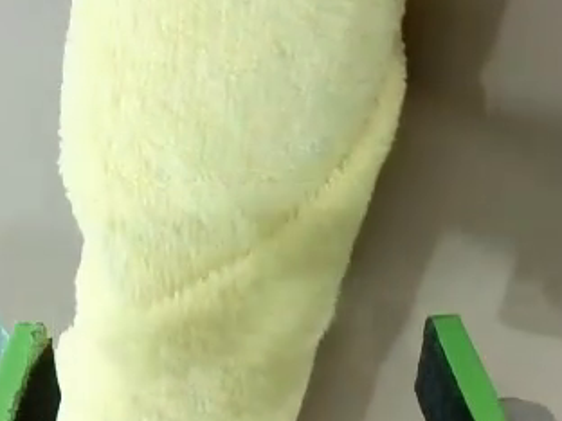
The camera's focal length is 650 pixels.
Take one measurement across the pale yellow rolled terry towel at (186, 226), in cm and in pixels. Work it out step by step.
True size ≈ 6.6 cm
Edge pixels: (77, 222), (357, 233)
Size in the image = √((357 - 77)² + (233 - 222)²) = 280 px
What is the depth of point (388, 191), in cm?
17.7
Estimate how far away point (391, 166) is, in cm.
17.5
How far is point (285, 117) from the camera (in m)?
0.13
